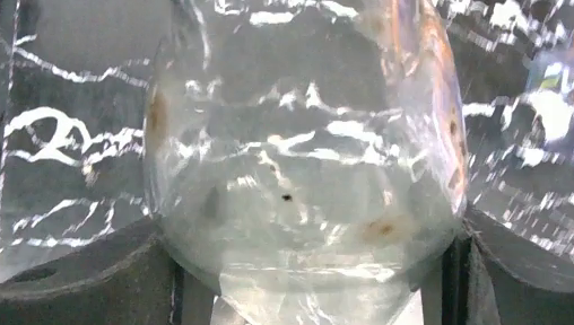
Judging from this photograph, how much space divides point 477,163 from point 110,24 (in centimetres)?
25.7

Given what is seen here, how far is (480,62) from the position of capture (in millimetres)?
370

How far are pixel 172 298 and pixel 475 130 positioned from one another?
1.006 feet

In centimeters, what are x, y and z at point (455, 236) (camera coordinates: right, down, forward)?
(3.4, 1.5, 9.7)

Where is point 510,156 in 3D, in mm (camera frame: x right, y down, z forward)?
(171, -4, 358)

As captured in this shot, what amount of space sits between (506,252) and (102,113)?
0.770ft

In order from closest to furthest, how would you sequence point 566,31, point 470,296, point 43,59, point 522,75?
point 470,296 < point 43,59 < point 522,75 < point 566,31

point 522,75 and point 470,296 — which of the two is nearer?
point 470,296

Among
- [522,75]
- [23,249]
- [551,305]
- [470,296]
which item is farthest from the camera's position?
[522,75]

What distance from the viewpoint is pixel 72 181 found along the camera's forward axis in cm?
25.9

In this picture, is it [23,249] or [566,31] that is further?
[566,31]

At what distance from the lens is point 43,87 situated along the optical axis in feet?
0.868

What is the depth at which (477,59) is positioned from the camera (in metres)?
0.370

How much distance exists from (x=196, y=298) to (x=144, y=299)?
31 mm

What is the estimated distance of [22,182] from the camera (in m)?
0.253

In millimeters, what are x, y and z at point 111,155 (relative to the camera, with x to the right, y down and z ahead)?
(-90, -4, 267)

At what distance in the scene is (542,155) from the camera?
37.0 centimetres

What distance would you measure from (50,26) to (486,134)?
0.957 ft

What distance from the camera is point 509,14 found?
0.394 metres

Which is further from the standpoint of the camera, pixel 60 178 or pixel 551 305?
pixel 60 178

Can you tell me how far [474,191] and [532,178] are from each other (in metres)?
0.061

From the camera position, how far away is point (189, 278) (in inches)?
4.10

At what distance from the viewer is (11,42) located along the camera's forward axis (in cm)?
26.5
